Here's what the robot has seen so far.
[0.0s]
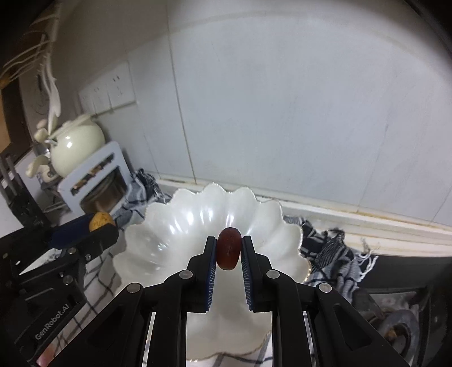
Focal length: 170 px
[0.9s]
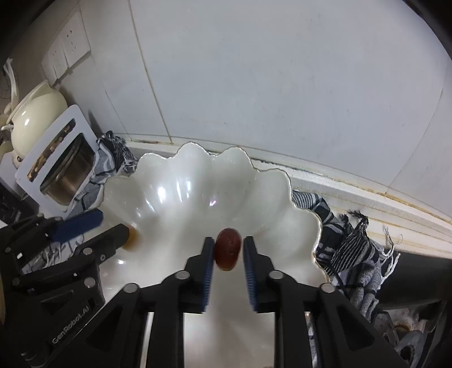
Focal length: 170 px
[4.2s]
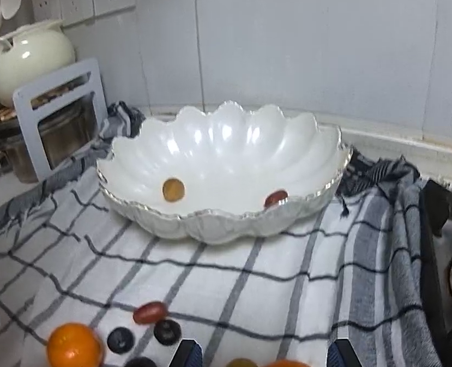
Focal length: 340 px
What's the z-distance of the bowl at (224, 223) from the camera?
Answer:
Close to 26.6 cm.
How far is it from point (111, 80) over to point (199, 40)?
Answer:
Somewhere around 19.1 cm.
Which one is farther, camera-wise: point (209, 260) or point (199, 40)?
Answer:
It would be point (199, 40).
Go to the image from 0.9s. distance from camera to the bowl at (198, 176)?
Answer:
22.4 cm.
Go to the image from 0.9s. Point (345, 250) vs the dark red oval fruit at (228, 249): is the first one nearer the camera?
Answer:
No.
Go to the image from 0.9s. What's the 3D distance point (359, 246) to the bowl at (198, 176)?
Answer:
roughly 22.1 cm
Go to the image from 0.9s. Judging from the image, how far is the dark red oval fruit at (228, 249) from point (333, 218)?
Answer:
That's roughly 16.4 cm.
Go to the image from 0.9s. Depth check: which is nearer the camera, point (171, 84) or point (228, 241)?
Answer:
Point (228, 241), it seems.
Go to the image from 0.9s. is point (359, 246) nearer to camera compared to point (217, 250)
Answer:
No.
